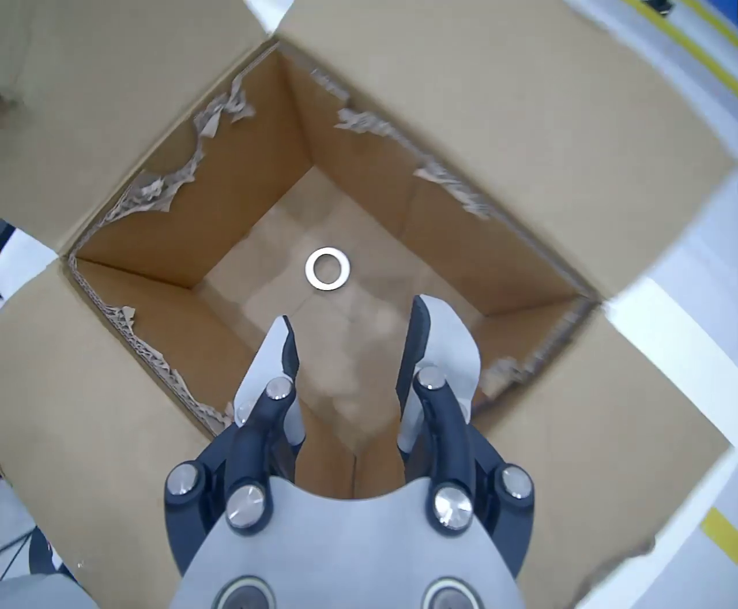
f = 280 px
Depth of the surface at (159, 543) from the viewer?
6.3 in from the camera.
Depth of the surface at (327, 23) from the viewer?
7.5 in from the camera.
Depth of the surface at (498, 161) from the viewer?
7.0 in from the camera.
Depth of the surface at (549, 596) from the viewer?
6.1 in from the camera.
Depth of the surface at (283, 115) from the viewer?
10.1 in from the camera.
